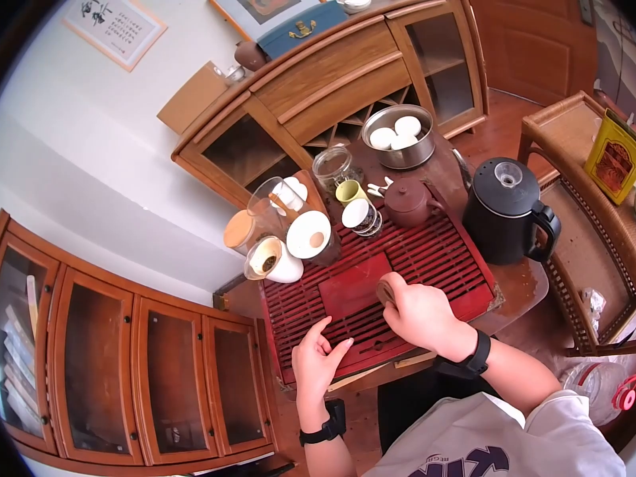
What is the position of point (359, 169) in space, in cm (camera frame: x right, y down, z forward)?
(9.8, -16.8, 56.9)

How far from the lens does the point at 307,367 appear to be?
1.115 ft

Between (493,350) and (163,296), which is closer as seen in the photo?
(493,350)

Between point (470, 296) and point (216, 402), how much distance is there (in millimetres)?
1110

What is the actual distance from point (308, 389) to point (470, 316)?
0.271 metres

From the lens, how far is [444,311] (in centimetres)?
27.2

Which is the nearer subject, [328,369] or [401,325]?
[401,325]

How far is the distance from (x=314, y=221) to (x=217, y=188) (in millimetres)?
824

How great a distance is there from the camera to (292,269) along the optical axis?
0.447 meters

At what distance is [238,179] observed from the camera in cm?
116.2

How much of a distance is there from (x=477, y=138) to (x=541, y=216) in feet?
4.246

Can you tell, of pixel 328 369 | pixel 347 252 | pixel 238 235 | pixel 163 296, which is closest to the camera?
pixel 328 369

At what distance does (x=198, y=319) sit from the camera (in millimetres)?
1018

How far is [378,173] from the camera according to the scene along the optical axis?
572 mm

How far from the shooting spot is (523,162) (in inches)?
19.29

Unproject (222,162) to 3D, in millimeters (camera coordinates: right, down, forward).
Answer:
(-530, -427, 1240)

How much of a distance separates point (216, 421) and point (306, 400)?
2.879ft

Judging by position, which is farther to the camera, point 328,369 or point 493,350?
point 328,369

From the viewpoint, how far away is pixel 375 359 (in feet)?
1.139

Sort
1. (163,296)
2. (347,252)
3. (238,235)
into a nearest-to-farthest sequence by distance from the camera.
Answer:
1. (347,252)
2. (238,235)
3. (163,296)

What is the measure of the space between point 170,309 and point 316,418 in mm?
911

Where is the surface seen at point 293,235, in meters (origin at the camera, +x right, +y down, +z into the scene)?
(-0.042, -0.005, 0.423)

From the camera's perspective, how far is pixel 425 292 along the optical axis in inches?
11.32
